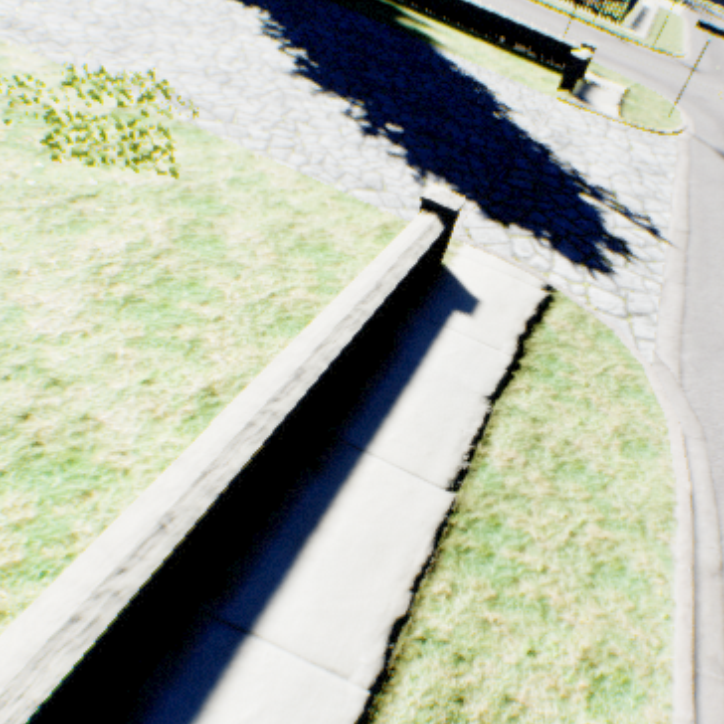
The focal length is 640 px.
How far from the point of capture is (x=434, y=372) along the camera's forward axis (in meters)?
6.33

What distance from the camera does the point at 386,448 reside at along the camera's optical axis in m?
5.41

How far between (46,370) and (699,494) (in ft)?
19.7

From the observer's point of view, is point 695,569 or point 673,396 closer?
point 695,569

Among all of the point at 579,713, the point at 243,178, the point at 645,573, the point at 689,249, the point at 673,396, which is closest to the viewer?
the point at 579,713

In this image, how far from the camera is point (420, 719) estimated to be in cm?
376

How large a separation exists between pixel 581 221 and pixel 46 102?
7.89 meters

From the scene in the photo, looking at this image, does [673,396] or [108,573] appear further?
[673,396]

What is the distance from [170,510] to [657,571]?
384cm

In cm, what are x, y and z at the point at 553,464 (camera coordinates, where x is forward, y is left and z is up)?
(569, -180, -95)

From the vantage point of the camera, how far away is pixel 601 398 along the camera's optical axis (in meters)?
6.63

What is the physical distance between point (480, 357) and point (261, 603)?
3.57m

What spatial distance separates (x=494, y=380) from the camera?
6445mm

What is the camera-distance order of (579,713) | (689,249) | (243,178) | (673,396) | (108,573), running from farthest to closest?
(689,249) → (243,178) → (673,396) → (579,713) → (108,573)

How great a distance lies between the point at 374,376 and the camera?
20.0ft

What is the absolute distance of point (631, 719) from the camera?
3.98 meters

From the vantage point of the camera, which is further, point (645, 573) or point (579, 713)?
point (645, 573)

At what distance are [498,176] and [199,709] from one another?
31.8ft

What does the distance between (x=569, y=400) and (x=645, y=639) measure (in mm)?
2618

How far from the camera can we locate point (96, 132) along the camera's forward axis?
8685 mm

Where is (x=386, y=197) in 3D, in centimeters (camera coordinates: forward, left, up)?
(934, -42, 237)

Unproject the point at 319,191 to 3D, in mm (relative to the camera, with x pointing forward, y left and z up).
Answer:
(8951, 522, 2322)

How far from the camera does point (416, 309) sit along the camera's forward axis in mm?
7122
